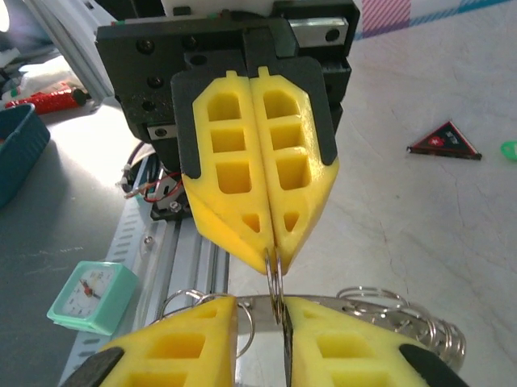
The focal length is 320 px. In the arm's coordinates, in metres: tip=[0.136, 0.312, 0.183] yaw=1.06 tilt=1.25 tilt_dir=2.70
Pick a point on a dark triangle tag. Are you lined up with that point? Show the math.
Dark triangle tag: at (446, 141)
Spot straight below the gripper: below the image
Error right in the image ≈ 0.175 m
Error up in the image ≈ 0.240 m
Image right, in the arm's axes = (cos(yaw), sin(yaw)) = (cos(1.06), sin(1.06)) = (0.489, 0.872)
Image up, in the arm's axes = (-sin(yaw), cos(yaw)) = (-0.872, 0.489)
Move = error right · image right + error up · image up = 0.175 · (0.489, 0.872) + 0.240 · (-0.872, 0.489) = (-0.124, 0.270) m
Goal = tip + move = (0.136, 0.312) + (-0.124, 0.270) = (0.012, 0.582) m
Distance to move = √((-0.124)² + 0.270²) = 0.297 m
Lined up (within 0.02 m)? 0.297 ≥ 0.02, so no
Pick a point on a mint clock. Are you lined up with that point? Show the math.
Mint clock: at (90, 304)
Spot straight below the gripper: below the image
Error right in the image ≈ -0.191 m
Error up in the image ≈ 0.094 m
Image right, in the arm's axes = (cos(yaw), sin(yaw)) = (cos(1.06), sin(1.06)) = (0.489, 0.872)
Image up, in the arm's axes = (-sin(yaw), cos(yaw)) = (-0.872, 0.489)
Move = error right · image right + error up · image up = -0.191 · (0.489, 0.872) + 0.094 · (-0.872, 0.489) = (-0.175, -0.121) m
Goal = tip + move = (0.136, 0.312) + (-0.175, -0.121) = (-0.039, 0.191) m
Distance to move = √((-0.175)² + (-0.121)²) = 0.213 m
Lined up (within 0.02 m)? 0.213 ≥ 0.02, so no
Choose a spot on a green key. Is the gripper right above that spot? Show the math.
Green key: at (509, 148)
Spot straight below the gripper: below the image
Error right in the image ≈ 0.221 m
Error up in the image ≈ 0.210 m
Image right, in the arm's axes = (cos(yaw), sin(yaw)) = (cos(1.06), sin(1.06)) = (0.489, 0.872)
Image up, in the arm's axes = (-sin(yaw), cos(yaw)) = (-0.872, 0.489)
Move = error right · image right + error up · image up = 0.221 · (0.489, 0.872) + 0.210 · (-0.872, 0.489) = (-0.075, 0.295) m
Goal = tip + move = (0.136, 0.312) + (-0.075, 0.295) = (0.061, 0.607) m
Distance to move = √((-0.075)² + 0.295²) = 0.304 m
Lined up (within 0.02 m)? 0.304 ≥ 0.02, so no
